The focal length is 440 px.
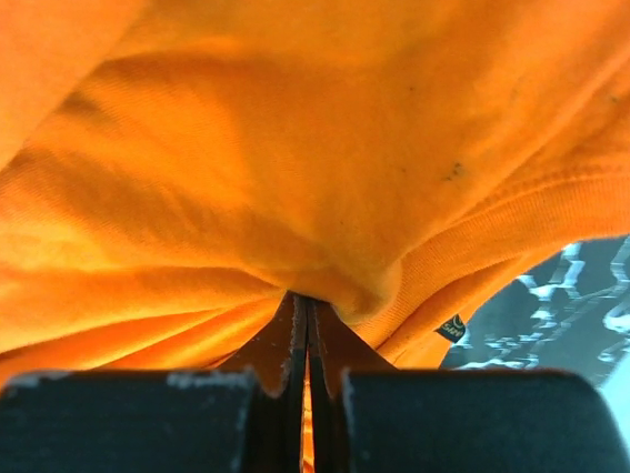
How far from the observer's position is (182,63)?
99mm

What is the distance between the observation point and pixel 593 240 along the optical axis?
15.3cm

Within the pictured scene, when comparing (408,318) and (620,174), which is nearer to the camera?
(620,174)

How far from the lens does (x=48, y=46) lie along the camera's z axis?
91mm

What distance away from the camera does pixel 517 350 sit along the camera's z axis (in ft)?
0.70

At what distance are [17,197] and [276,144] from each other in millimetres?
66

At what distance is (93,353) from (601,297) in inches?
8.02

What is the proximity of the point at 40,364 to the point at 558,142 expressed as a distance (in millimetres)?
179

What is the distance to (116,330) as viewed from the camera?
0.14 meters

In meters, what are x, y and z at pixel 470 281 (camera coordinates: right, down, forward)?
(0.052, 0.015, 0.146)

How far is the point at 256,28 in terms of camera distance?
9.5cm

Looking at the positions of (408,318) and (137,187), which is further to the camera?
(408,318)

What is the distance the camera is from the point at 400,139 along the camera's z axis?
11.3 centimetres

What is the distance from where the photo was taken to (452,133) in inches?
4.42

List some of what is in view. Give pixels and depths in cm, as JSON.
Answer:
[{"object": "orange fabric", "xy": [287, 134], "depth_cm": 11.0}]

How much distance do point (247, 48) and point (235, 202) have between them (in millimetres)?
40

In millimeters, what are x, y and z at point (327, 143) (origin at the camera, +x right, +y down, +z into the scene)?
(3, -24, 112)

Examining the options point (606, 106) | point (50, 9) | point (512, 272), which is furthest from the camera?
point (512, 272)
